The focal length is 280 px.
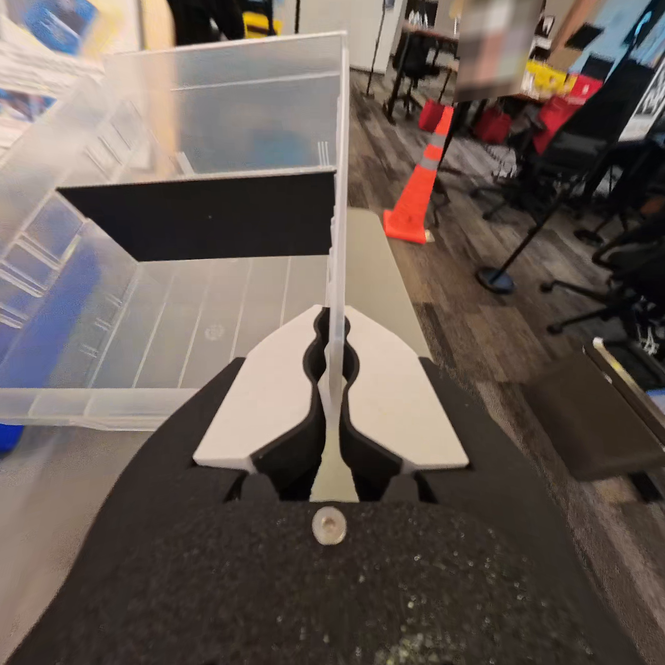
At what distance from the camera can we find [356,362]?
0.304 feet

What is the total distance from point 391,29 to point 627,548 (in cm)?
637.0

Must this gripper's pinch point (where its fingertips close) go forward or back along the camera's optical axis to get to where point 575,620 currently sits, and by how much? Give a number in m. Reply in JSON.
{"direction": "back", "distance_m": 0.102}

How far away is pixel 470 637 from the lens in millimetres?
38

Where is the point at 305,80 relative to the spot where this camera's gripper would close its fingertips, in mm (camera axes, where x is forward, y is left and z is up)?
(102, 24, 210)

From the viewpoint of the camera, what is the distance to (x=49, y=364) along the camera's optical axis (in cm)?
19.0

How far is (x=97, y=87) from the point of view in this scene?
231mm

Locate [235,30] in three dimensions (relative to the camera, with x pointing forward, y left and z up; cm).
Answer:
(137.2, 47.6, 148.4)

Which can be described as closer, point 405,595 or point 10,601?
point 405,595

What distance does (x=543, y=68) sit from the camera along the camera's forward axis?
2139mm

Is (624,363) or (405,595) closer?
(405,595)

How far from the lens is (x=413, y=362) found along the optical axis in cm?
9.3

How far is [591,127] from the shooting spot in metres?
1.807

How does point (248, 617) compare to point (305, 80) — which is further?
point (305, 80)

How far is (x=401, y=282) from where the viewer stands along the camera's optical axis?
541 millimetres

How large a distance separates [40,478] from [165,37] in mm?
511

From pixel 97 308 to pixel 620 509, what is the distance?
162.5 centimetres

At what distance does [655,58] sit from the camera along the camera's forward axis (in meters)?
4.080

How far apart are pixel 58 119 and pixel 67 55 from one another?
25.4 cm

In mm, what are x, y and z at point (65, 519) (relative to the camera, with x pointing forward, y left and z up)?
(248, 237, -166)

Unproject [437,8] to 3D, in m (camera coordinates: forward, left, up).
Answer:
(3.495, -1.317, 4.059)

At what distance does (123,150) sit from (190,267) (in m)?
0.121

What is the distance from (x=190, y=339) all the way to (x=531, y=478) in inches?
8.69

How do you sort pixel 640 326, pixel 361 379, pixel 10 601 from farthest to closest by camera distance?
pixel 640 326
pixel 10 601
pixel 361 379

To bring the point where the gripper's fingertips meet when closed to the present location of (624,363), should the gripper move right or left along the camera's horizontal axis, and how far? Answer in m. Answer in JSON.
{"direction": "right", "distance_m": 1.110}

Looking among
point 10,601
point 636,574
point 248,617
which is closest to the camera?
point 248,617

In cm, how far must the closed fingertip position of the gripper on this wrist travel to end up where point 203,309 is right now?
13.7
